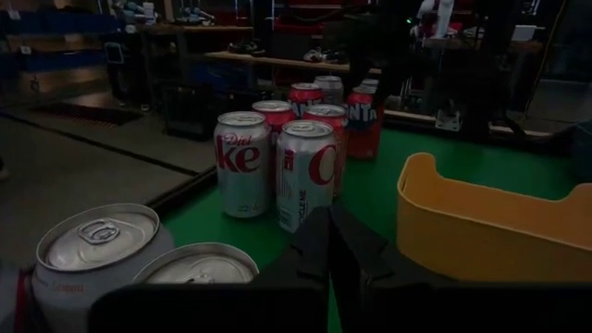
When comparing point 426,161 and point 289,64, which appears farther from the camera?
point 289,64

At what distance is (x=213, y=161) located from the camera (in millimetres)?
2704

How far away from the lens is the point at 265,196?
1.215 feet

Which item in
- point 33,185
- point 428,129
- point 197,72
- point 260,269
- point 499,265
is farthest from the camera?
point 197,72

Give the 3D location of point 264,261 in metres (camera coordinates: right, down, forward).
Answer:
(-0.036, 0.095, 0.312)

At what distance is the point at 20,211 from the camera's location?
74.43 inches

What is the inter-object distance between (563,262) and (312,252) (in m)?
0.259

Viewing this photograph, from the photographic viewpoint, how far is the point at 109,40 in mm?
3768

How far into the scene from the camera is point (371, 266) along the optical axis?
0.208ft

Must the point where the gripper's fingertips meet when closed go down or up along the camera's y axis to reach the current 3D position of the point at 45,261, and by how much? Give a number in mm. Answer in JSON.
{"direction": "down", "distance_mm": 24}

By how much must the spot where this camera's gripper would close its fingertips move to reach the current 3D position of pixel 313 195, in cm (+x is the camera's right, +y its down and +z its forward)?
(0.6, 0.8, 21.2)

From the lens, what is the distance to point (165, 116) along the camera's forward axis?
11.234ft

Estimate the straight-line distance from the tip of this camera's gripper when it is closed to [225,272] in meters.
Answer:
0.057

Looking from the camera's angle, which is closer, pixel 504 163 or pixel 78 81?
pixel 504 163

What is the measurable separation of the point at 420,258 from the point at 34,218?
7.668ft

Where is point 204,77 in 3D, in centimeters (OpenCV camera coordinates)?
(-109.0, -108.2, 349.0)

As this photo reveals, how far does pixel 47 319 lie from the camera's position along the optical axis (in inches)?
5.48

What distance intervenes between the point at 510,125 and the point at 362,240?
75.2 cm

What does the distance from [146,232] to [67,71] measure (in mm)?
5842

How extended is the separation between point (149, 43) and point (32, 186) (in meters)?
2.222

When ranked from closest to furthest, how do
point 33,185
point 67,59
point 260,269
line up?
point 260,269
point 33,185
point 67,59

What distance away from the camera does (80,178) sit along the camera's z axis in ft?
7.592

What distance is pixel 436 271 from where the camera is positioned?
0.281 m

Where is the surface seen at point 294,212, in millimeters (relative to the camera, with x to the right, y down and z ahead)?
(-4, 47, 334)

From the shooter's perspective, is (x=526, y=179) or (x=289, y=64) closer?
(x=526, y=179)

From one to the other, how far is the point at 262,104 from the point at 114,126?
3.715 m

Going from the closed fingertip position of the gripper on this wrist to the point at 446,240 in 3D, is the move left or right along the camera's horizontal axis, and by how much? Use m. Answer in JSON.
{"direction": "right", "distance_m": 0.120}
